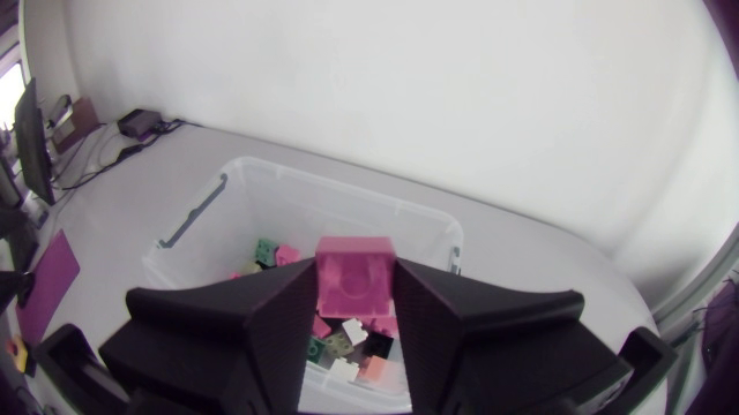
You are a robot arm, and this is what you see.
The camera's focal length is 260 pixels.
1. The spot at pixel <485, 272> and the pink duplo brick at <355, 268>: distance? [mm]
about 389 mm
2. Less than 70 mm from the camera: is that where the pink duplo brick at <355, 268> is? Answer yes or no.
no
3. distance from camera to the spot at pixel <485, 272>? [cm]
about 40.4 cm
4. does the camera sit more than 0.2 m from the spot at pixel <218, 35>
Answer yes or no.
yes
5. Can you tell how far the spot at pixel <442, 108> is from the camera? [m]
about 0.448 m
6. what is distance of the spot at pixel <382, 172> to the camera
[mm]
about 595 mm
